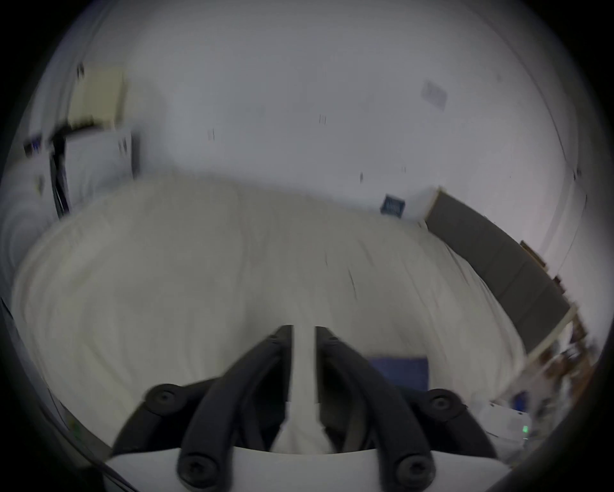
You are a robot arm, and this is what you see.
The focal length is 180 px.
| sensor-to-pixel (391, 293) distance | 46.2 cm. |
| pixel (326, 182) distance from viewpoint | 109.4 cm. |
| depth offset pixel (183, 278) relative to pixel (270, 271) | -9.2 cm. |
